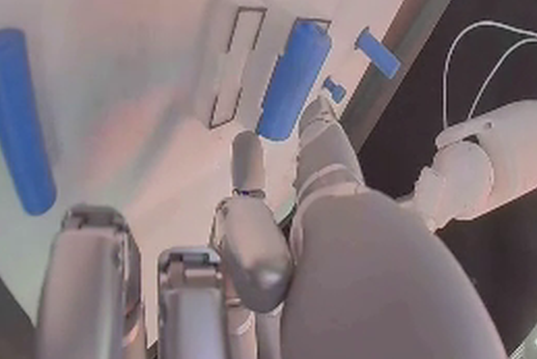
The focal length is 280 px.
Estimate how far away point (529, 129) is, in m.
0.310
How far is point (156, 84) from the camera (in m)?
0.106
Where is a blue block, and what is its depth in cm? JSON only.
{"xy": [295, 75], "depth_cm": 14.7}
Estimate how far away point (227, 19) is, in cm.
10.5
